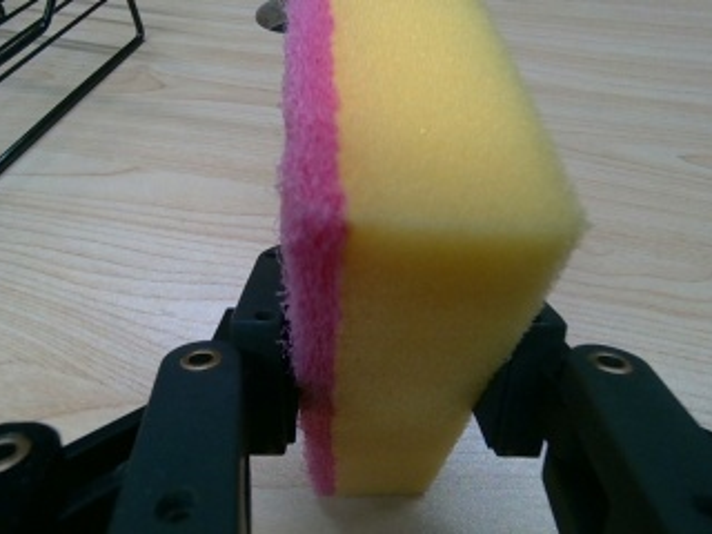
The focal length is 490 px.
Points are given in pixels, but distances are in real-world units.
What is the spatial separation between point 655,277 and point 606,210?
0.111 feet

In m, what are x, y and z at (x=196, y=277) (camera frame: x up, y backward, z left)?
(-0.004, -0.178, 0.059)

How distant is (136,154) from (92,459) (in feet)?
0.610

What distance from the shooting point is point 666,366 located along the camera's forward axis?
6.14 inches

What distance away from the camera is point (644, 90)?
24.5 centimetres

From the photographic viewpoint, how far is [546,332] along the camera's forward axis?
3.01 inches

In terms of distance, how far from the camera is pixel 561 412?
0.244 ft

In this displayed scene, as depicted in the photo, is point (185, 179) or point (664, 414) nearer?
point (664, 414)

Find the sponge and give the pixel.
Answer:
(421, 212)

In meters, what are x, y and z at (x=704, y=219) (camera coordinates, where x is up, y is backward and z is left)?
(0.019, -0.193, -0.136)

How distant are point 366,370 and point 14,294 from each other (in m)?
0.167

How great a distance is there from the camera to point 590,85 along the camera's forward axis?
24.7 cm

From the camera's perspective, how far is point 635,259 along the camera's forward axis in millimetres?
182

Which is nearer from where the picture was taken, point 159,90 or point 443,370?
point 443,370

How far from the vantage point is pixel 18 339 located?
0.163 m

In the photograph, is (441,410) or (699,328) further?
(699,328)

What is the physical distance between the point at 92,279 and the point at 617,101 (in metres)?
0.250

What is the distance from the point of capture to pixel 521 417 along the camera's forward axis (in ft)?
0.264
